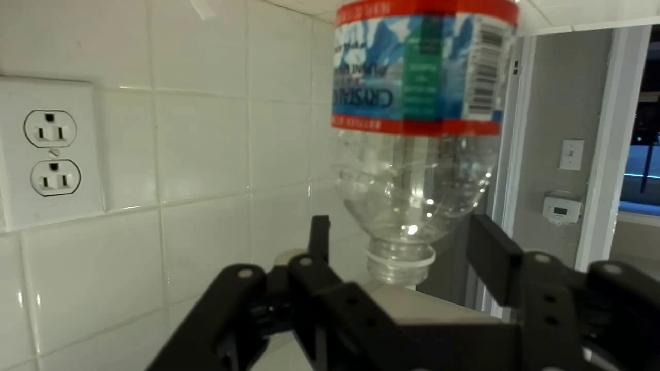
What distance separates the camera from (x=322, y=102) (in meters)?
0.546

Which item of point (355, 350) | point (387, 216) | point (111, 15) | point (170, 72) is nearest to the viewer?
point (355, 350)

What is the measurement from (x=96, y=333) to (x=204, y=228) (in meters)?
0.139

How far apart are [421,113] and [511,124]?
137.4cm

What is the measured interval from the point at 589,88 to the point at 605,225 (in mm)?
456

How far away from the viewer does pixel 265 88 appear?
1.510 feet

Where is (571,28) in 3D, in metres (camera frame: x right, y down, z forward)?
(0.316, -0.212, 0.502)

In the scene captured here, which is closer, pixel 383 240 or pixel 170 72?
pixel 383 240

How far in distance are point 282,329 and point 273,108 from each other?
39.0 cm

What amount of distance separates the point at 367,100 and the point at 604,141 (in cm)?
140.6

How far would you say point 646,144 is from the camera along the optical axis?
257.3cm

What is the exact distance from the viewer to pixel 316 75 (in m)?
0.528

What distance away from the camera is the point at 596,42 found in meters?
1.203

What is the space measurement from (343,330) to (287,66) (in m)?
0.445

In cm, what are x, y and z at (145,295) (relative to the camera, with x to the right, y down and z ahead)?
(-19.0, 10.9, 38.5)

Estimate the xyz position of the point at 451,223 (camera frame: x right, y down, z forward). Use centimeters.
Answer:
(4.4, 1.3, 14.1)

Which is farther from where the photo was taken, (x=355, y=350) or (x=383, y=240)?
(x=383, y=240)

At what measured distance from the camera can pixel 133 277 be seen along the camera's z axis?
373mm

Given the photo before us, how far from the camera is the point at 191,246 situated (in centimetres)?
41.6

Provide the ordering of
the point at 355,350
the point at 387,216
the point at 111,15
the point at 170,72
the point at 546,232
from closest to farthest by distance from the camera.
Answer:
the point at 355,350, the point at 387,216, the point at 111,15, the point at 170,72, the point at 546,232

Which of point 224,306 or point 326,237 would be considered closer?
point 224,306

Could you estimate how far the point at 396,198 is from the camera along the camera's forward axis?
0.132 metres

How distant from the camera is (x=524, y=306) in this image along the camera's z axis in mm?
92
